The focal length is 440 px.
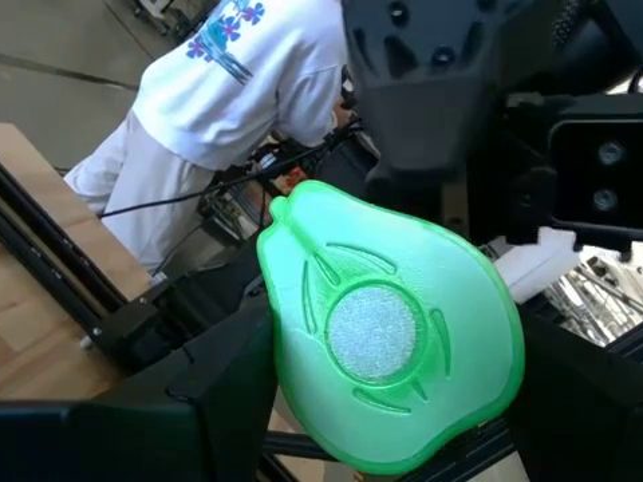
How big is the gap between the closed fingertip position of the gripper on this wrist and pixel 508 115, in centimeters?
9.9

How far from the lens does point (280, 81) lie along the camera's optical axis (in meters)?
0.786

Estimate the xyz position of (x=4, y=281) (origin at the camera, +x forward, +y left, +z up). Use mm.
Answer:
(499, 356, -46)

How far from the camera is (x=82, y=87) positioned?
9.837 ft

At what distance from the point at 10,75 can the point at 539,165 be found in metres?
3.021

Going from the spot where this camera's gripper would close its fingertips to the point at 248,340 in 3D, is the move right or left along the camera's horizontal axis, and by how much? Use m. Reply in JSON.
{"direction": "left", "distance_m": 0.028}

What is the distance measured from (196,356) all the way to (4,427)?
1.46 inches

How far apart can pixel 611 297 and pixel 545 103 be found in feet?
18.098

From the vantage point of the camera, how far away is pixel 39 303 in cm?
51.6

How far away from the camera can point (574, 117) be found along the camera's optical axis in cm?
14.8

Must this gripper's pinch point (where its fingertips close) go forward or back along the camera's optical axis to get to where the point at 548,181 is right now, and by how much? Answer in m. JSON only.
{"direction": "forward", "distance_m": 0.051}

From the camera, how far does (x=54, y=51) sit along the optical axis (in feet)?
9.860

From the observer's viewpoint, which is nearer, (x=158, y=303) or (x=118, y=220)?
(x=158, y=303)

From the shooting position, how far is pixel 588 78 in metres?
0.193

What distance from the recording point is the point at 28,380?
0.444m

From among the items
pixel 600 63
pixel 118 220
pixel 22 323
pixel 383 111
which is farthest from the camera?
pixel 118 220

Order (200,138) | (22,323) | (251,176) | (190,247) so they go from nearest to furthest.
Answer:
1. (22,323)
2. (200,138)
3. (251,176)
4. (190,247)

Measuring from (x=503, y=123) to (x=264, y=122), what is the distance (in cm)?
75.8

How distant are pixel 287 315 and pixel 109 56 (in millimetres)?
4376

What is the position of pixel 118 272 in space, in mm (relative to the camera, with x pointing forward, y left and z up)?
(650, 298, -47)

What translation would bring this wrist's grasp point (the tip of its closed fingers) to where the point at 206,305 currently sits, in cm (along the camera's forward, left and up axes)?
(40.8, 14.9, -5.7)

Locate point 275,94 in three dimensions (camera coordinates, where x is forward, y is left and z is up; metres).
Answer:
(0.810, 0.085, 0.272)

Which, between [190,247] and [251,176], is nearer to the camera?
[251,176]

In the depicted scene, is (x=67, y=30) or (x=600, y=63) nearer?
(x=600, y=63)

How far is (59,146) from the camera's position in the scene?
238.3cm

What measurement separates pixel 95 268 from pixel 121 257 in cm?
8.0

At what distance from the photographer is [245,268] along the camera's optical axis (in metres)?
0.534
